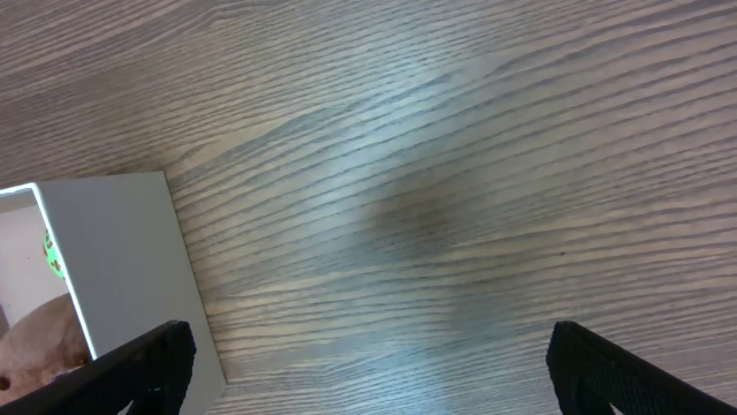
1. how far ahead of the gripper tips is the box located at 115,265 along its axis
Report lengths in centimetres. Tell me briefly.
11.6 centimetres from the fingertips.
2. Give the lateral move that would center the gripper on the box located at 115,265. Report lengths in centimetres. Tell me briefly.
Best guess: 15.2 centimetres to the left.
